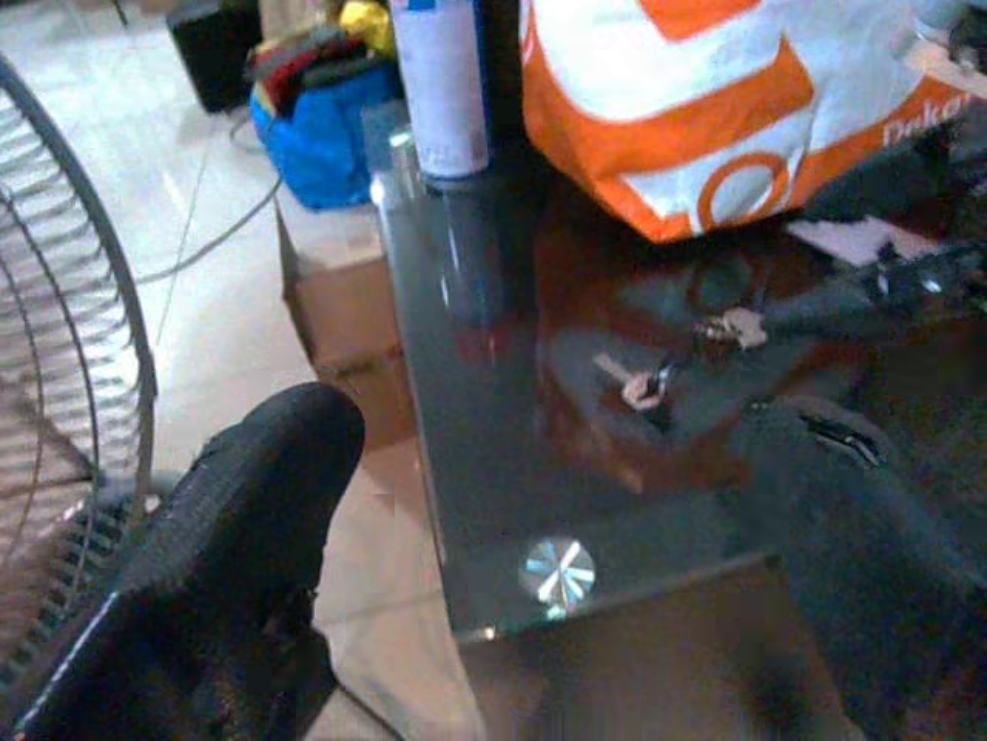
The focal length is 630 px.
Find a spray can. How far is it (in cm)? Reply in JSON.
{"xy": [440, 47], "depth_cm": 42.4}
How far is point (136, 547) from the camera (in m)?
0.06
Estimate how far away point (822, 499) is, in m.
0.08
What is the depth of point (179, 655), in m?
0.06
